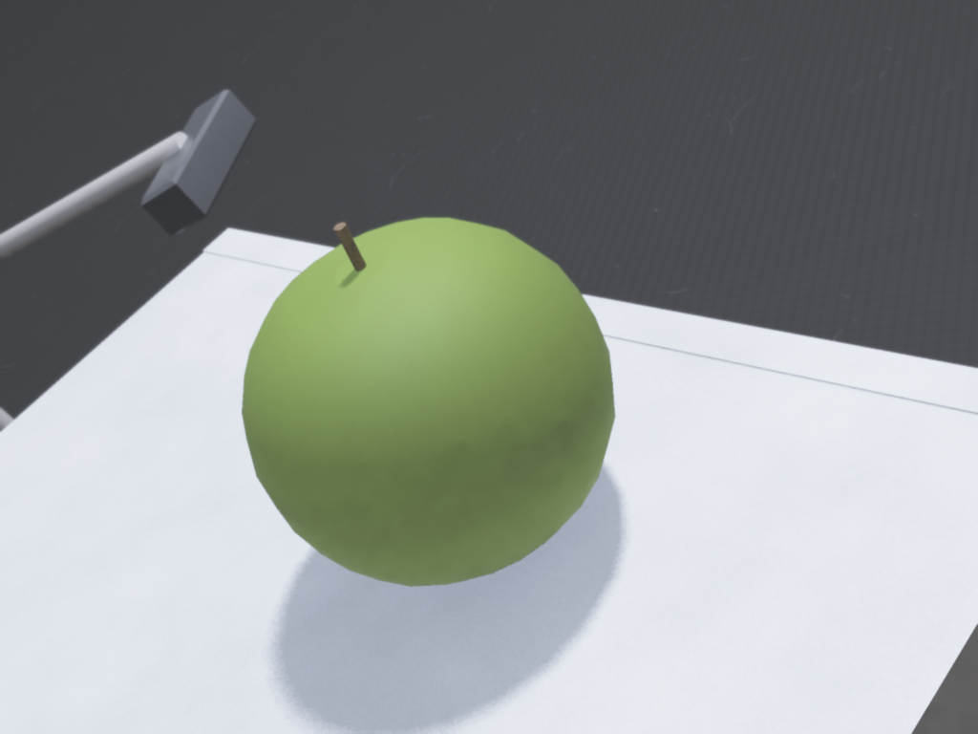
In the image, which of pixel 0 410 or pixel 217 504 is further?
pixel 0 410

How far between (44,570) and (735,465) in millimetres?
184

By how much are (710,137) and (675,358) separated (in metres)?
0.80

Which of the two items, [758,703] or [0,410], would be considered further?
[0,410]

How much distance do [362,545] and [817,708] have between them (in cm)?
9.1

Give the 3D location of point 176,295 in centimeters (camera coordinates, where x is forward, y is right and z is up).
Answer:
(46.6, -10.1, 2.3)

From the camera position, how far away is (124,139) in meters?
1.54

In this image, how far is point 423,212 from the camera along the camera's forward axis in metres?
1.19

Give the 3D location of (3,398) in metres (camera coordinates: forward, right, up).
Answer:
(1.205, -0.405, -0.026)

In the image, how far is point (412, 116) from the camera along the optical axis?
1.33 m

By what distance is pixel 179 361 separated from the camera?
433 mm

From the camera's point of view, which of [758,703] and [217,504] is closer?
[758,703]

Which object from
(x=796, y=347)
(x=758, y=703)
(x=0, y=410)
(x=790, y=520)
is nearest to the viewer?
(x=758, y=703)

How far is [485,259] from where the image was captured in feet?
0.94

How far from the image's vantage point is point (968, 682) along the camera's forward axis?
262 mm

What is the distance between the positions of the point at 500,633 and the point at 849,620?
72 millimetres

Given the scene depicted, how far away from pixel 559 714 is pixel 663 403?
87 millimetres

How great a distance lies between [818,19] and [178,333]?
87.7 cm

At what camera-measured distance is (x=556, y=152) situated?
46.57 inches

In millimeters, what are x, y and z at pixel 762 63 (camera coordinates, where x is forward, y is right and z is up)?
(1171, 222, 246)

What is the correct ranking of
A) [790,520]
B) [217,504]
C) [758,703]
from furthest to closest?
[217,504] > [790,520] > [758,703]

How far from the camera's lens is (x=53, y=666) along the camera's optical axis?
13.60 inches

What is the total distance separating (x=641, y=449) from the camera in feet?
1.08
